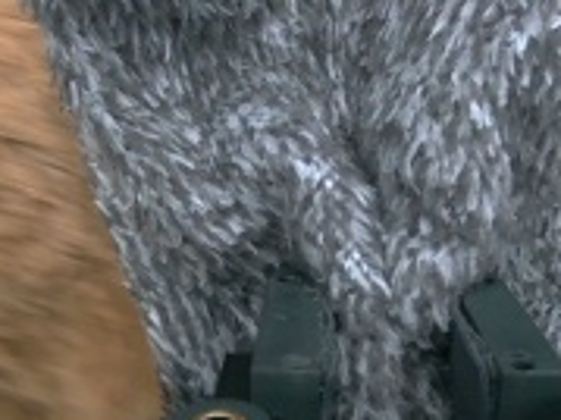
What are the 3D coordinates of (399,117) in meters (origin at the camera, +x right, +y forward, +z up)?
(0.017, 0.095, 0.013)

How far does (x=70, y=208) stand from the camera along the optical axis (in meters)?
0.149

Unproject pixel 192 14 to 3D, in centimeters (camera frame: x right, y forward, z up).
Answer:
(-1.2, 9.8, 2.7)

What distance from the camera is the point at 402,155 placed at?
9.4cm

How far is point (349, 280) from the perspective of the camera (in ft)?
0.296

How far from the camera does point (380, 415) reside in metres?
0.086

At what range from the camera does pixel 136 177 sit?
96 millimetres

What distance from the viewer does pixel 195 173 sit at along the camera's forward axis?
0.319 ft

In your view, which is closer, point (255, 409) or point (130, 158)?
point (255, 409)

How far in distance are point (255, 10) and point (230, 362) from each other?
4.9 cm

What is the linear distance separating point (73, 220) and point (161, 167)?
0.060 meters

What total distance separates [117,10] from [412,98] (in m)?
0.042

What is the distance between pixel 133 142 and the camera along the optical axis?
97mm

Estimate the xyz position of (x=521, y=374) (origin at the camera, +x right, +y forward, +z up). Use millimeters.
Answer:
(26, 71, -18)

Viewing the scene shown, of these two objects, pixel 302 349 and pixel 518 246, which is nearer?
pixel 302 349

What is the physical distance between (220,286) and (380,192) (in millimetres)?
27

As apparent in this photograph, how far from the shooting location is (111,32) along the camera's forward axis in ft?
0.325

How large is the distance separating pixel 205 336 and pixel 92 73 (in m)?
0.041

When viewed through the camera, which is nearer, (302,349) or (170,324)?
(302,349)

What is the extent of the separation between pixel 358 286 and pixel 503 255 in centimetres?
2.2

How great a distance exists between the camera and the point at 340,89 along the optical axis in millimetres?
102
